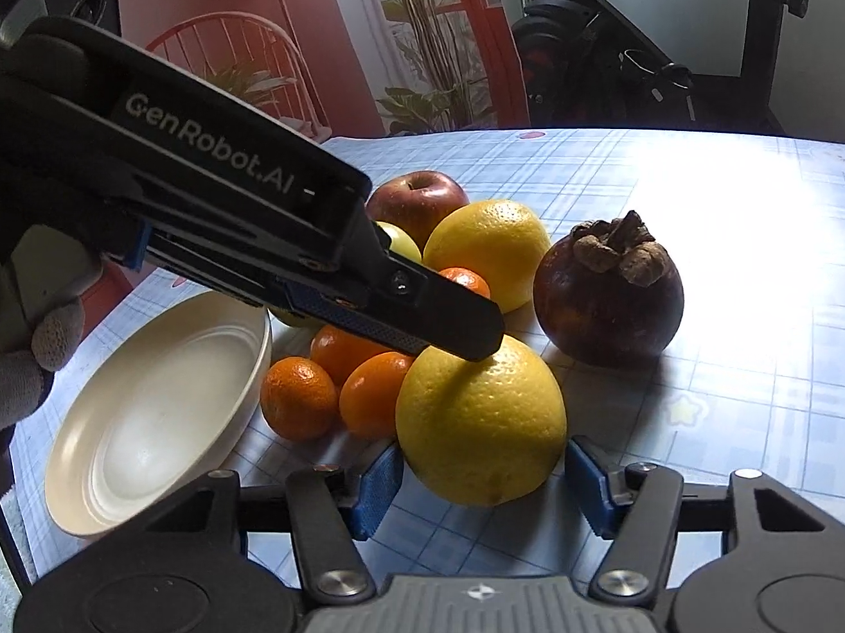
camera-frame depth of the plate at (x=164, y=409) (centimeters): 25.9
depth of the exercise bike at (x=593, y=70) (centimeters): 101.9
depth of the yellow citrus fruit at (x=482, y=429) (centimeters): 11.9
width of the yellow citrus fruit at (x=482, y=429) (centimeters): 4.6
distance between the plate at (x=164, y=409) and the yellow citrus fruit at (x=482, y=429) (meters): 0.249
